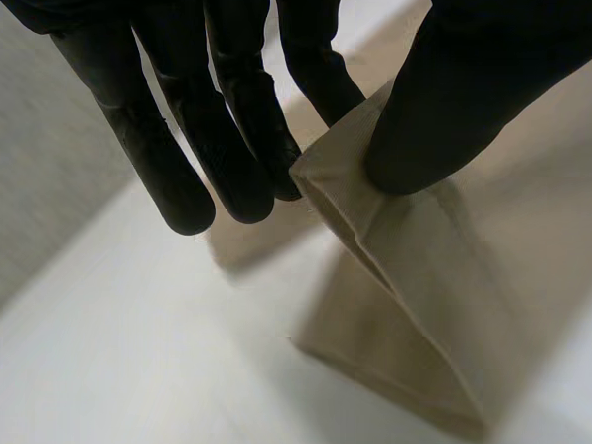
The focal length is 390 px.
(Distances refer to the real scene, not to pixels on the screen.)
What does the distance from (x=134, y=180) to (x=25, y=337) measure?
0.312 meters

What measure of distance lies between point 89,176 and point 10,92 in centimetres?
16.9

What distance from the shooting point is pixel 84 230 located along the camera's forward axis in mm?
704

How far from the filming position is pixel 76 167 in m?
0.680

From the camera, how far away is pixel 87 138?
679 mm

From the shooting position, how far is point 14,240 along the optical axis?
0.651 meters

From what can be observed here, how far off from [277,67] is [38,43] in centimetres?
39.6

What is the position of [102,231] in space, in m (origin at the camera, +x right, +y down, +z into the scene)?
(-0.332, 0.016, 0.668)

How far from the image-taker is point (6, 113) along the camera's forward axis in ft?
1.988

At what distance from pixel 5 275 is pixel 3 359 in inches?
6.28

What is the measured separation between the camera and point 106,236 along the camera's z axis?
647mm

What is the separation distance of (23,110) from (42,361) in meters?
0.391

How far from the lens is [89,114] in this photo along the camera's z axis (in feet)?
2.205

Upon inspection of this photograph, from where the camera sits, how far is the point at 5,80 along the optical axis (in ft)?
1.955

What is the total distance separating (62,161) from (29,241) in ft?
0.489

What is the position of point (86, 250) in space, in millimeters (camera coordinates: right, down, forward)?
(-352, 48, 652)

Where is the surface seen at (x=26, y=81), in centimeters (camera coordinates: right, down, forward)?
(-42.4, -22.1, 61.2)

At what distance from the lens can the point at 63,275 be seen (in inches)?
25.05
